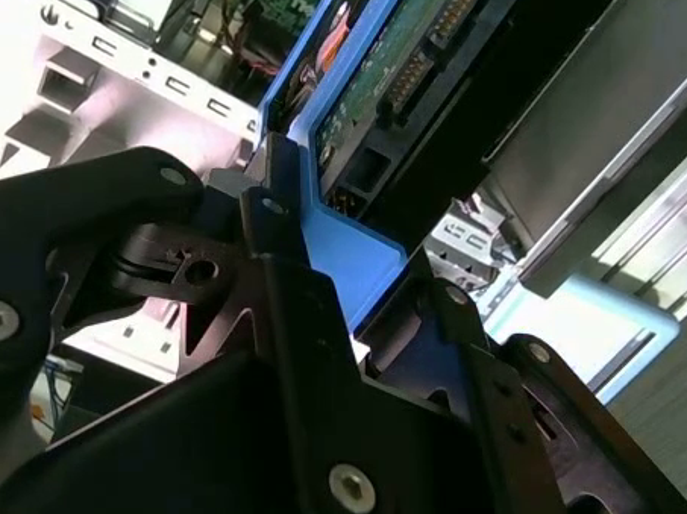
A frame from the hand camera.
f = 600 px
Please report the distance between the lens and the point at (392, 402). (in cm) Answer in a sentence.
Measured from the camera, the point at (392, 402) is 9 cm away.

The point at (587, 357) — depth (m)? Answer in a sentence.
The range from the camera to the point at (587, 357) is 0.59 m.

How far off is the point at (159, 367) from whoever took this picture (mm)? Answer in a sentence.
In camera coordinates, the point at (159, 367) has a depth of 605 mm.

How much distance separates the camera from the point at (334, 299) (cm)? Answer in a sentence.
Looking through the camera, the point at (334, 299) is about 9 cm away.

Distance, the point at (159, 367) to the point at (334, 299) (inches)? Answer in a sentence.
Measured in 3D, the distance from the point at (159, 367) to the point at (334, 299) is 22 in.

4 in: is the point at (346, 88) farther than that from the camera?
yes

